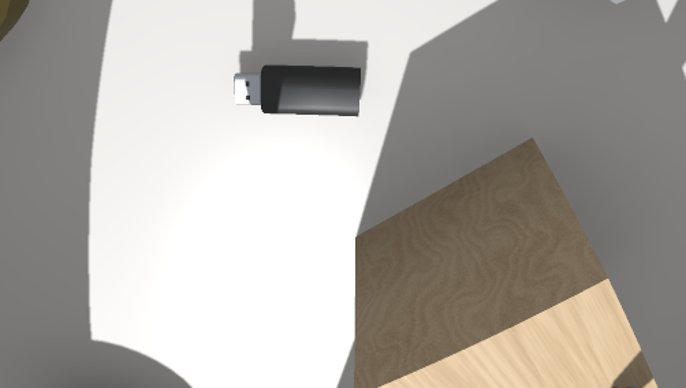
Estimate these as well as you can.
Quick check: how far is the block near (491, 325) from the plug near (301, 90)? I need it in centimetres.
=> Looks like 6.9 cm.
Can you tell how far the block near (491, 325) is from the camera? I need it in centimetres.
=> Looks like 10.7 cm.
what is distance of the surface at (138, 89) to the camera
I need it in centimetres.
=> Depth: 14.2 cm.
